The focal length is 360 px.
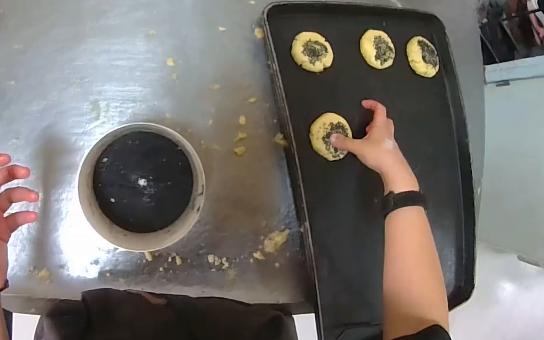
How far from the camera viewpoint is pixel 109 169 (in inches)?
17.62

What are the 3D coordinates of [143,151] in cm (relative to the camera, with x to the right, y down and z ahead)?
(-17.6, -2.8, 46.7)

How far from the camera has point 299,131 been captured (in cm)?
54.8

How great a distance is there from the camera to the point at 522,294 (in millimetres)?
2029

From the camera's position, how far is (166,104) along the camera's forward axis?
0.487 m

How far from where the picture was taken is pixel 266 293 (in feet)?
1.787

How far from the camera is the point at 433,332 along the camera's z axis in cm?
33.2

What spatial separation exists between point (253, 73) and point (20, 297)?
50.0cm

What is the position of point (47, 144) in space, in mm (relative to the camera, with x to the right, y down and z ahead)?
(-314, -47, 429)

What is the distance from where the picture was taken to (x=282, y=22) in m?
0.526

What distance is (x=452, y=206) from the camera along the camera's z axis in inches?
26.02

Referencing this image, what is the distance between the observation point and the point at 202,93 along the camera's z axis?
50.1 cm

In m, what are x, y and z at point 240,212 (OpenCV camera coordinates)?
(-0.048, 0.064, 0.535)

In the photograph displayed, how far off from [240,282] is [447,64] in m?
0.582

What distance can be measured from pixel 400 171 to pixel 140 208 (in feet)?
1.181

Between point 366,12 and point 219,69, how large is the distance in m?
0.291
